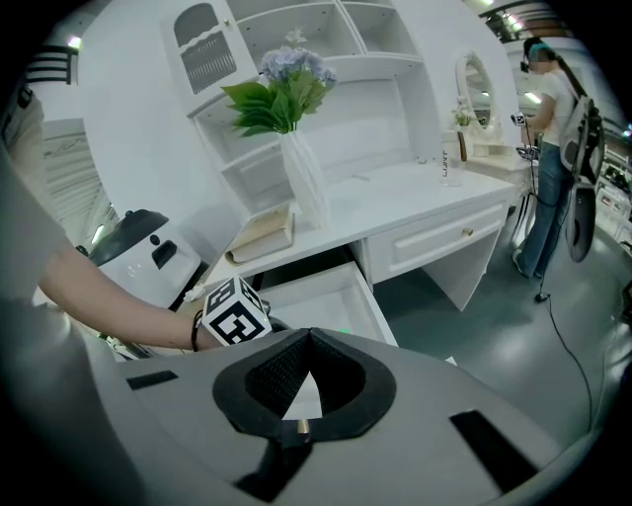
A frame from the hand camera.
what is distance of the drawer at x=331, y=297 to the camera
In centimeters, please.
Estimated at 41.9 centimeters.
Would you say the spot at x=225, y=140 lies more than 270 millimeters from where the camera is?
yes
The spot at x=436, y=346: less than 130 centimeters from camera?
yes
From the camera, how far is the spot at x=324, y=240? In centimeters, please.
It's roughly 29.4 centimeters from the lens.
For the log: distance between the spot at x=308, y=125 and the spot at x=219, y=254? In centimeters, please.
approx 80.3 centimeters
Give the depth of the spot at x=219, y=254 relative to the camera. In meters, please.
Roughly 0.699 meters from the viewpoint.
